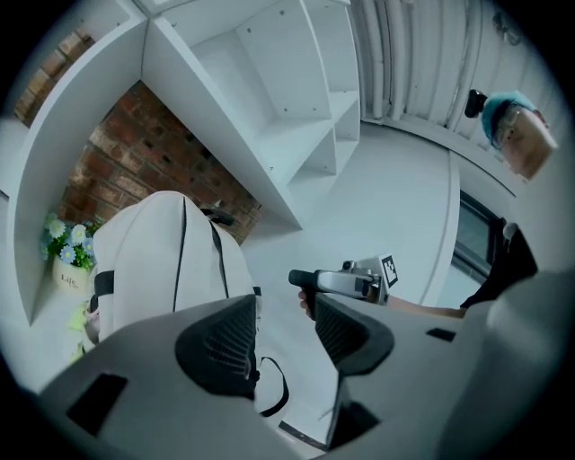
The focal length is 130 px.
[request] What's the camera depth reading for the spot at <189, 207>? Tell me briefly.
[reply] Roughly 202 millimeters.
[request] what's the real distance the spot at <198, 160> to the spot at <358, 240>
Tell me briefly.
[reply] My estimate is 881 millimeters.
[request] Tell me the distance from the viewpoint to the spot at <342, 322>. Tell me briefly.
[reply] The camera is 77 millimeters from the spot at <342, 322>.
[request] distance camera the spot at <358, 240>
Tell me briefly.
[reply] Depth: 768 millimeters.
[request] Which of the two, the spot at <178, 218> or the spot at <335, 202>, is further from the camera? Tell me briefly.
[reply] My answer is the spot at <335, 202>.
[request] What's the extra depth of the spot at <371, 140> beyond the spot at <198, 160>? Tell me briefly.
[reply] It's 645 millimeters farther away.
